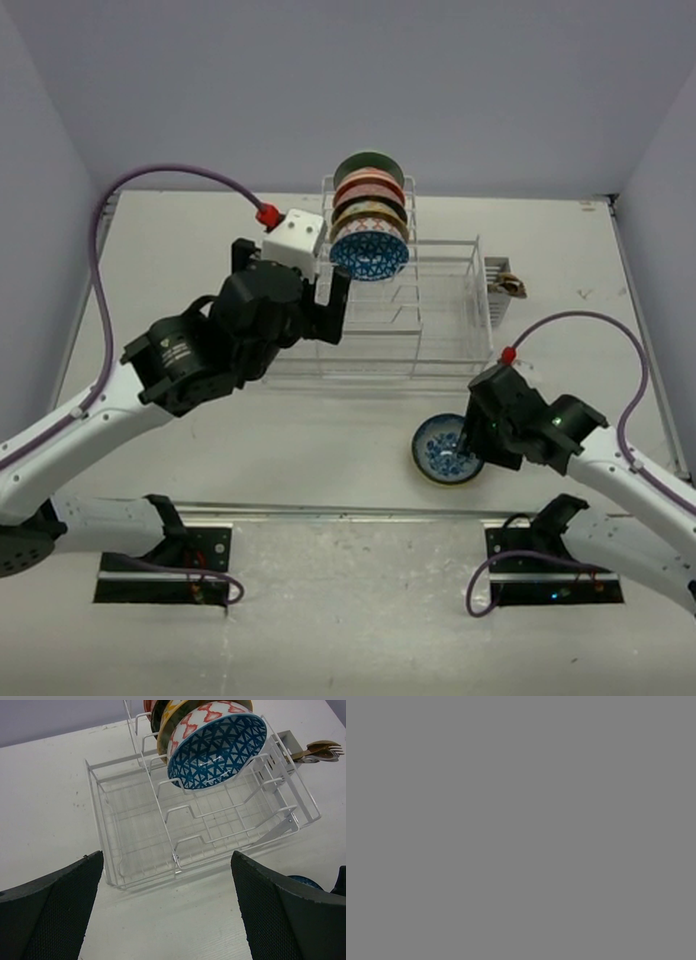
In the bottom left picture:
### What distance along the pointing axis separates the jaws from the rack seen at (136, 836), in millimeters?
246 millimeters

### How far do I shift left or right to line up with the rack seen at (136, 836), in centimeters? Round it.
Left: 9 centimeters

